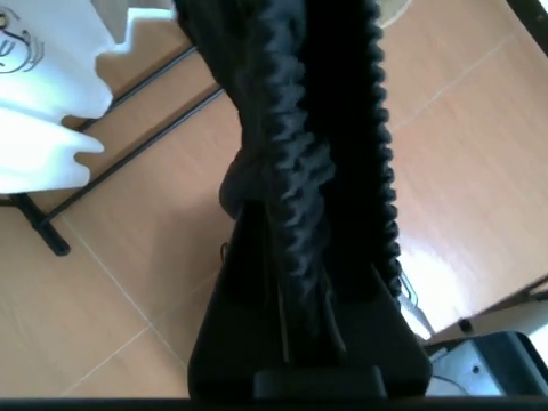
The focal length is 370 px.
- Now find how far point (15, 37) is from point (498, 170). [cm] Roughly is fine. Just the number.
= 141
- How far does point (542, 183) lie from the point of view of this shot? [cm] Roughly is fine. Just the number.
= 134
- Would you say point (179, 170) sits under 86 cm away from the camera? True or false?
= False.
